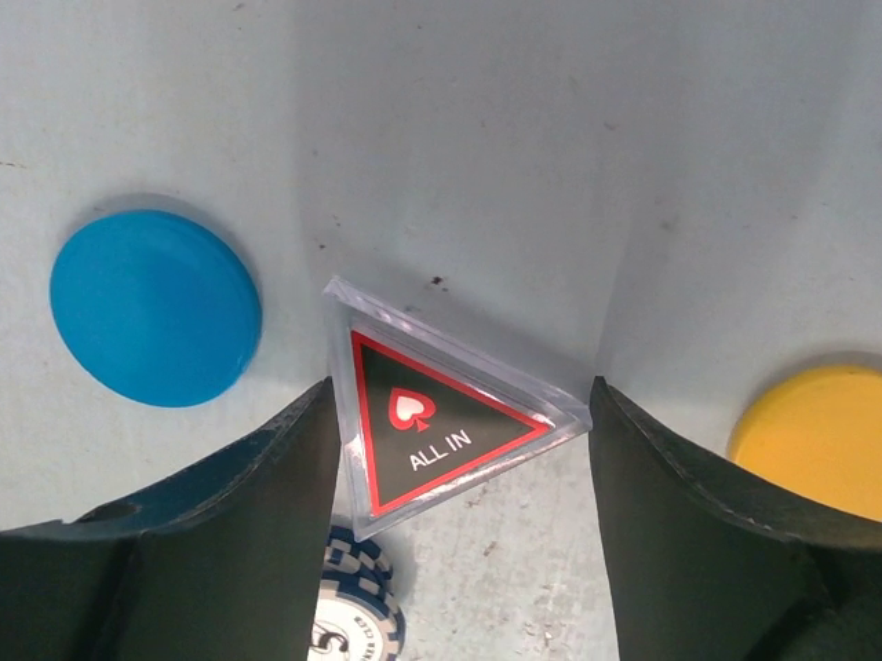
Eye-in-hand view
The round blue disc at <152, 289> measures 50 mm across.
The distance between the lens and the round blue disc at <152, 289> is 143 mm.
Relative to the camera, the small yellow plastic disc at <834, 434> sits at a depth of 149 mm.
